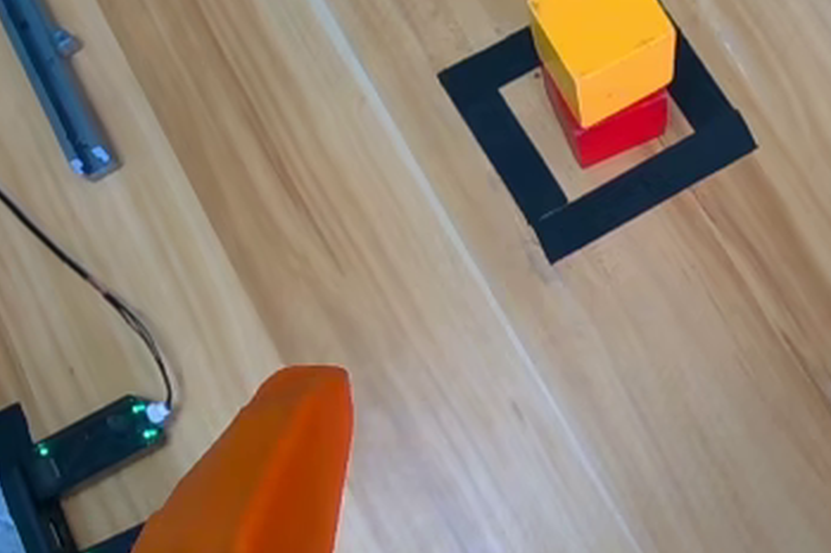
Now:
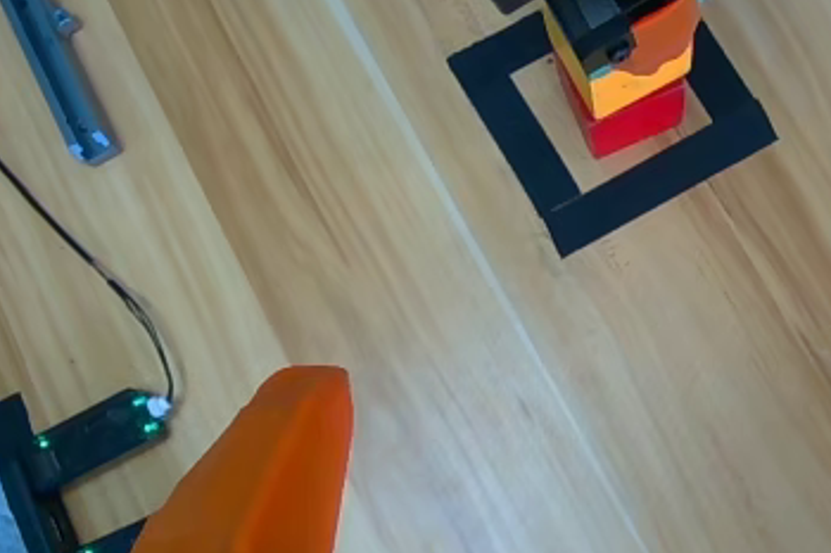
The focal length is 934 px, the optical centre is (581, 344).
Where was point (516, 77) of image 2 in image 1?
[504, 91]
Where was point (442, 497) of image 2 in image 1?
[437, 498]
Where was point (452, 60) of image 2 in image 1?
[442, 75]
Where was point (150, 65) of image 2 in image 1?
[149, 83]
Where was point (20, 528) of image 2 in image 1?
[20, 533]
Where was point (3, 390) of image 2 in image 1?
[3, 400]
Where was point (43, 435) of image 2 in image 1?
[43, 443]
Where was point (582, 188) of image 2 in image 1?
[570, 197]
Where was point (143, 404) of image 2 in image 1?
[142, 411]
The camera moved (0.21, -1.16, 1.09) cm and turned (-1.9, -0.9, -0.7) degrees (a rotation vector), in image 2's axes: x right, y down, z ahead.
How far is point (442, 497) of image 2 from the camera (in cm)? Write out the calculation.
Same point in image 1: (437, 498)
Lens distortion: small
With the camera's turn undone = (437, 498) rotated by (1.9, 0.9, 0.7) degrees = (451, 464)
Disparity in y = 464 − 497 = -33 px
Pixels from centre = 464 − 344 = 120 px
Depth = (focal length × move down − pixels from centre × move ahead) ÷ disparity = (934 × (-1.16) − 120 × 1.09) ÷ (-33) = (-1083.44 − 130.8) ÷ (-33) = -1214.24 ÷ (-33) = 36.8 cm
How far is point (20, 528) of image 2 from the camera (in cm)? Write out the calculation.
Same point in image 1: (20, 533)
Lens distortion: small
With the camera's turn undone = (20, 533) rotated by (1.9, 0.9, 0.7) degrees = (41, 493)
Disparity in y = 493 − 528 = -35 px
Pixels from centre = 493 − 344 = 149 px
Depth = (focal length × move down − pixels from centre × move ahead) ÷ disparity = (934 × (-1.16) − 149 × 1.09) ÷ (-35) = (-1083.44 − 162.41) ÷ (-35) = -1245.85 ÷ (-35) = 35.6 cm
